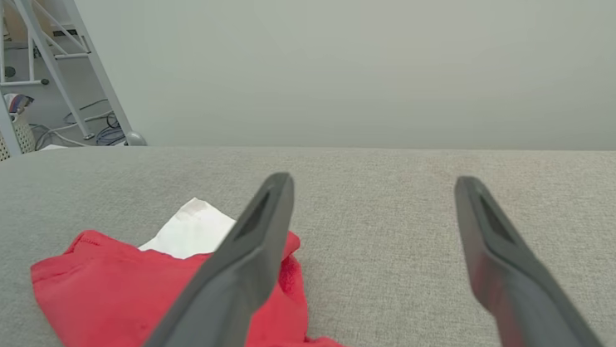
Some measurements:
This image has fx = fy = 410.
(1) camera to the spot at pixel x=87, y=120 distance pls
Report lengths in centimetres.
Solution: 168 centimetres
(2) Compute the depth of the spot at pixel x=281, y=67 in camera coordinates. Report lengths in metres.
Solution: 0.69 metres
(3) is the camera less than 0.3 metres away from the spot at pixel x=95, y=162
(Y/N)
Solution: N
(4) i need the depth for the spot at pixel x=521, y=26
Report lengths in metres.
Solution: 0.52 metres
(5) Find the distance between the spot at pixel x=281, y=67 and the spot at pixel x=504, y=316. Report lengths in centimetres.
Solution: 65 centimetres
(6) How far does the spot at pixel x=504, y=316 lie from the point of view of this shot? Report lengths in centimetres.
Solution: 7 centimetres
